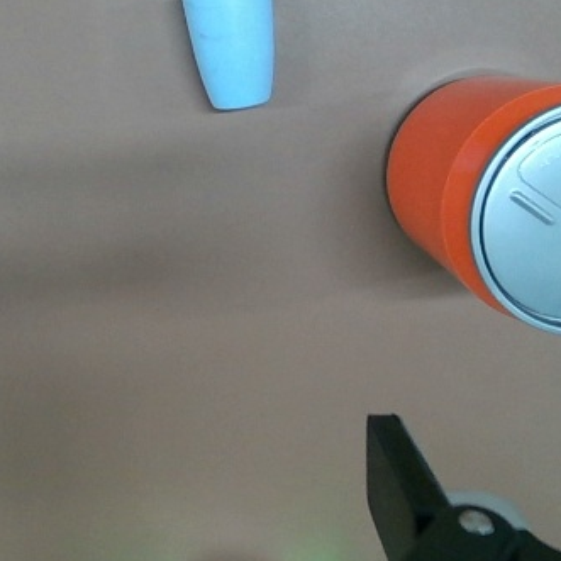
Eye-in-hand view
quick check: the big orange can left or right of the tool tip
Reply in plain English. From the hand's current position, the big orange can is to the right.
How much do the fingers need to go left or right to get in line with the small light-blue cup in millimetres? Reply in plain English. The lateral move that lines the hand up with the small light-blue cup is 25 millimeters right.
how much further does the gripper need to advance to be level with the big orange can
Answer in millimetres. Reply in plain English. Only counting the approach direction, the big orange can is forward of the fingertip plane by 325 millimeters.
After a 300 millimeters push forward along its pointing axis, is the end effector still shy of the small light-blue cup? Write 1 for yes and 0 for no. 1
